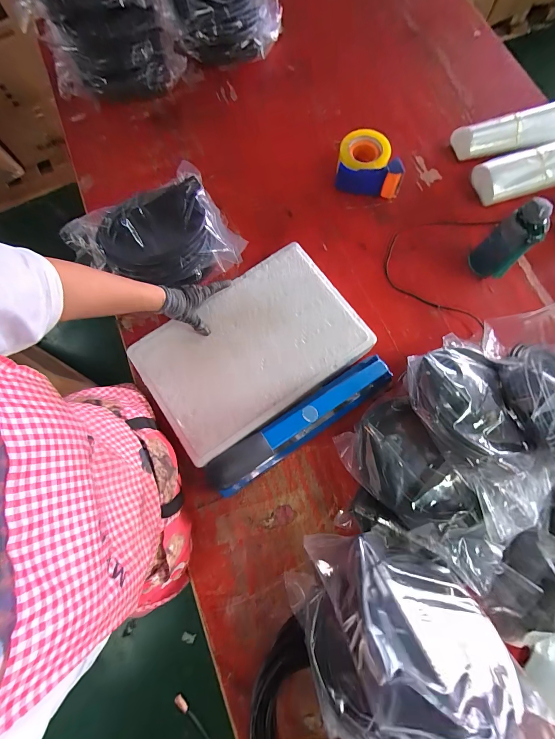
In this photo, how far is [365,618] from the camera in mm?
401

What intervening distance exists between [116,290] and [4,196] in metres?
1.642

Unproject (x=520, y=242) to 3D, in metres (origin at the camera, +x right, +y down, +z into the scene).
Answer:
(0.444, -0.232, 0.560)

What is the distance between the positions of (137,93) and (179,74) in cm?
12.4

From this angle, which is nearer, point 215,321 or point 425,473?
point 425,473

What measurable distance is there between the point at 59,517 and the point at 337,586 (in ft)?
1.271

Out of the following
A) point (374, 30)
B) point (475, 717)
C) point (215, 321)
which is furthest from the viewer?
point (374, 30)

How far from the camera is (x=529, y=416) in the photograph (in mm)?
470

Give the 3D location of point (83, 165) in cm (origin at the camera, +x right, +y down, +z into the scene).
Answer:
(-53.2, -56.1, 84.2)

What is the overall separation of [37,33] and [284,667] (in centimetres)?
145.1

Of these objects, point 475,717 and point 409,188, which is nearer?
point 475,717

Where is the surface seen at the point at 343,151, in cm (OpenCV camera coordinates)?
(14.5, -48.0, 67.4)

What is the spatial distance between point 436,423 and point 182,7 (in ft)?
3.560

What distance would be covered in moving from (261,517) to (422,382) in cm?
38.9

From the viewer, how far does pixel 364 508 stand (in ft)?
1.759

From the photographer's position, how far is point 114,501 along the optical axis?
14.00 inches

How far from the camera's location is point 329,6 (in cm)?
77.2

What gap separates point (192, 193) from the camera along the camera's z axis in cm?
62.0

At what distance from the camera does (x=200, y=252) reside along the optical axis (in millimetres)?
605

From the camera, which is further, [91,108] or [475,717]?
[91,108]

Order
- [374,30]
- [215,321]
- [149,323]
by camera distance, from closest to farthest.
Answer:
[215,321], [149,323], [374,30]

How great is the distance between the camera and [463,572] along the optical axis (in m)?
0.497

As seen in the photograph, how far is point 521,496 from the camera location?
499 mm
